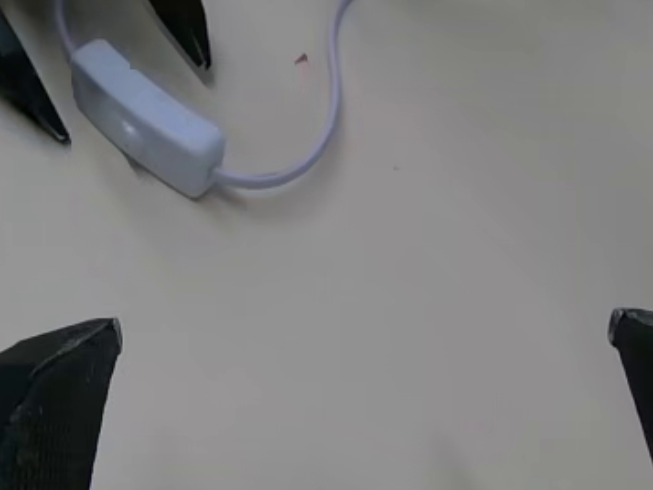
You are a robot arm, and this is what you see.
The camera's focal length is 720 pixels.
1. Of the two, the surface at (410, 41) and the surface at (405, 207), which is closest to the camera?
That would be the surface at (405, 207).
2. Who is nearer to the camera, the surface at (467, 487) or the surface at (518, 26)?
The surface at (467, 487) is nearer.
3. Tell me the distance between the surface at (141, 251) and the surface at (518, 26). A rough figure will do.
Roughly 0.19 m.
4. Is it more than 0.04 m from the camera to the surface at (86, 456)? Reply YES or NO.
YES
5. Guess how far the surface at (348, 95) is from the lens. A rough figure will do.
Roughly 0.27 m.
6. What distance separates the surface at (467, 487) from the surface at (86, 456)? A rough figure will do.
Approximately 0.15 m.
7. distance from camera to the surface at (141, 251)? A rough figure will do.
Roughly 0.22 m from the viewpoint.
